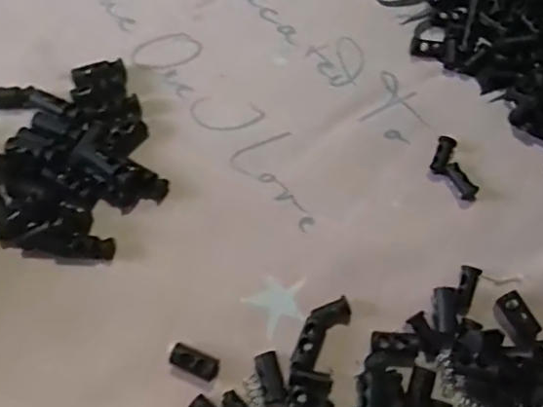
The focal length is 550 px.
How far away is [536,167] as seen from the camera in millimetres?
237

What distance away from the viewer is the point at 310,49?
262mm

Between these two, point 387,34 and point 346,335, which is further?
point 387,34

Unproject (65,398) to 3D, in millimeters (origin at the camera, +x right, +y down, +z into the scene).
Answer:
(-79, 75, 216)

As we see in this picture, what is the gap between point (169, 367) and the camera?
0.714 feet

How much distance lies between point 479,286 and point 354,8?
0.147 meters

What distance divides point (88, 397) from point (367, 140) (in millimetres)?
157

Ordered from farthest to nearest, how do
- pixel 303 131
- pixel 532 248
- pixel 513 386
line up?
pixel 303 131 → pixel 532 248 → pixel 513 386

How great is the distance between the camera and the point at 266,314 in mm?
222

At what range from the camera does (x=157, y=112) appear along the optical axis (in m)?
0.259

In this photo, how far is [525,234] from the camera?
0.227 metres

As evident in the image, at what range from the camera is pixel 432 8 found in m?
0.267

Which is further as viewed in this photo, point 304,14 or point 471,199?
point 304,14

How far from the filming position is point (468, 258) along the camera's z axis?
225mm

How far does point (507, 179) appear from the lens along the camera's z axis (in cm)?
23.6

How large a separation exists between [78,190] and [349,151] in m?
0.119

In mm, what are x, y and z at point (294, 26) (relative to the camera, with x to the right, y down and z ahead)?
(11, -86, 267)

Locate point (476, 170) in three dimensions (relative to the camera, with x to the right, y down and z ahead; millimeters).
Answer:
(91, -14, 239)

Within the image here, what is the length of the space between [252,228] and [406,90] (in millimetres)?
97

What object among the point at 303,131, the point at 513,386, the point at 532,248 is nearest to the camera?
the point at 513,386

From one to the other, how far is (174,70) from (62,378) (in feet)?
0.474

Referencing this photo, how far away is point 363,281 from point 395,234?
0.025 meters
